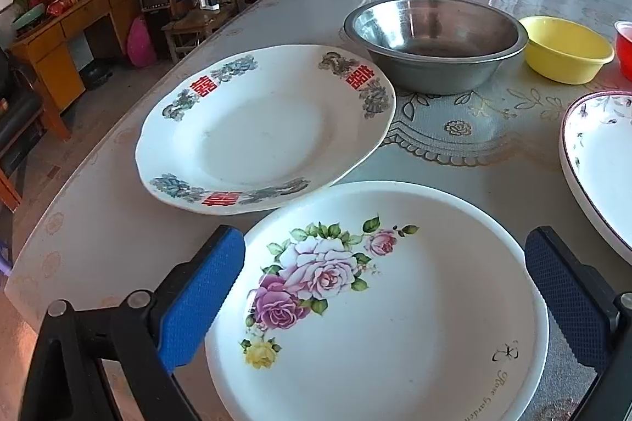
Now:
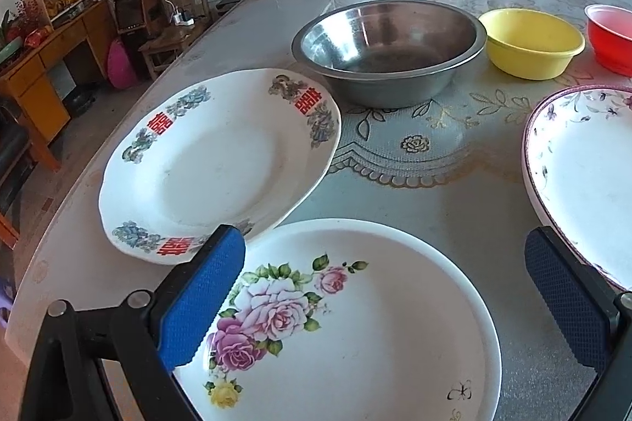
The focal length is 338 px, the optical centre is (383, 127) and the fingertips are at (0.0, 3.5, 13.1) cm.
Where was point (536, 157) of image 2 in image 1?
[571, 148]
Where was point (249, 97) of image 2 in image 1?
[297, 70]
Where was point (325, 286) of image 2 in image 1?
[375, 248]
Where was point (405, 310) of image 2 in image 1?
[455, 275]
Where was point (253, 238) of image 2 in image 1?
[305, 196]
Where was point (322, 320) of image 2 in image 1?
[370, 281]
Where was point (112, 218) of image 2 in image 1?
[150, 169]
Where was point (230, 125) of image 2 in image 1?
[276, 95]
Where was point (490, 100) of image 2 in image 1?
[526, 97]
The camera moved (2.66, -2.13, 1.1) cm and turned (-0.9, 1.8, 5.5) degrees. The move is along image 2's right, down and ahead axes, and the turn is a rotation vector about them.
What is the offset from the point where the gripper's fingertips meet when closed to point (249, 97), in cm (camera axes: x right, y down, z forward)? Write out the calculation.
Match in image 1: (297, 70)
Lens distortion: too large to triangulate
Depth ≈ 27.7 cm
Right of the camera ≈ -11.7 cm
Down from the camera ≈ -2.6 cm
Offset = (right, down, depth) − fingertips = (-11.7, -2.6, 27.7) − (0.0, 3.5, 13.1) = (-11.7, -6.1, 14.6) cm
Between the fingers? no
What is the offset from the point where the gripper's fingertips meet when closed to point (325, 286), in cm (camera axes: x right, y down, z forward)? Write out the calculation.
Match in image 1: (375, 248)
Lens distortion: too large to triangulate
Depth ≈ 15.9 cm
Right of the camera ≈ -3.0 cm
Down from the camera ≈ 8.2 cm
Offset = (right, down, depth) − fingertips = (-3.0, 8.2, 15.9) − (0.0, 3.5, 13.1) = (-3.0, 4.7, 2.8) cm
Between the fingers? no
